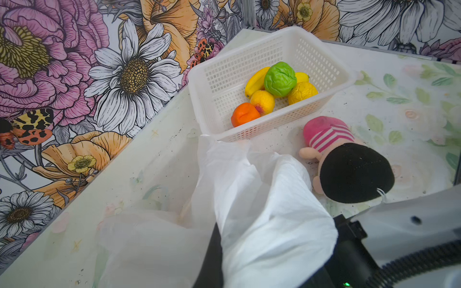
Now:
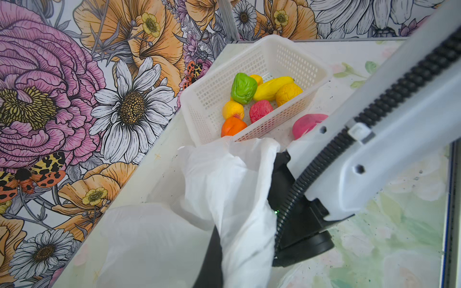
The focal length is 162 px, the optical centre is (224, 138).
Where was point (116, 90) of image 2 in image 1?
[119, 52]
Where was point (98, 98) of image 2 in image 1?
[98, 57]
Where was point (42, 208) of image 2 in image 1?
[22, 167]
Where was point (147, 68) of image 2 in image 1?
[156, 35]
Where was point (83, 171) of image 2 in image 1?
[73, 135]
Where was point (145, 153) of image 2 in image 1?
[141, 127]
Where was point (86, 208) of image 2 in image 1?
[70, 174]
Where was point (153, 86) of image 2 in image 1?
[160, 57]
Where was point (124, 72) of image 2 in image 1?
[130, 34]
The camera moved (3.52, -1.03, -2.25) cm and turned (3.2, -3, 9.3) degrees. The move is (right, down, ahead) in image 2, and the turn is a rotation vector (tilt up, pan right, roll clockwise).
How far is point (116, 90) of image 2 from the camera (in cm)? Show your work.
Same point in image 1: (119, 52)
Lens distortion: small, but non-square pixels can throw off triangulation
Depth by eye ≈ 48.8 cm
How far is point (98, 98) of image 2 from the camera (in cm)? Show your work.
Same point in image 1: (98, 57)
Lens distortion: small, but non-square pixels can throw off triangulation
Depth by eye ≈ 45.8 cm
